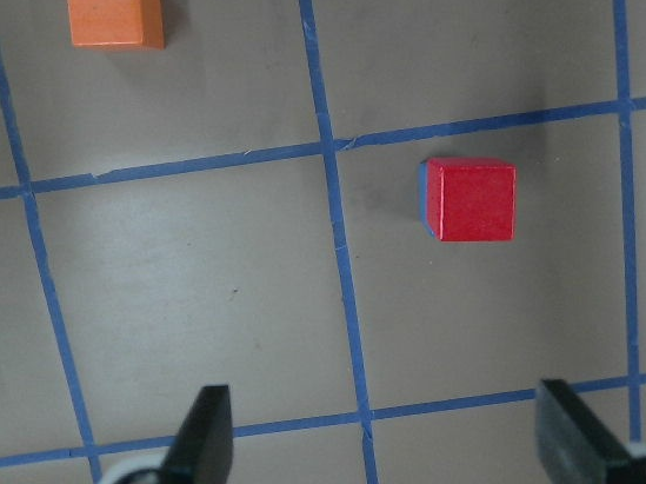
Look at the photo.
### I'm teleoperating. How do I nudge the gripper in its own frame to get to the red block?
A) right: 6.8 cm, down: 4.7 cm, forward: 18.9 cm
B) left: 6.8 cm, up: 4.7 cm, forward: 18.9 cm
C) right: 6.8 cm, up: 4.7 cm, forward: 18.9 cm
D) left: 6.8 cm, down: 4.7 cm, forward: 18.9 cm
C

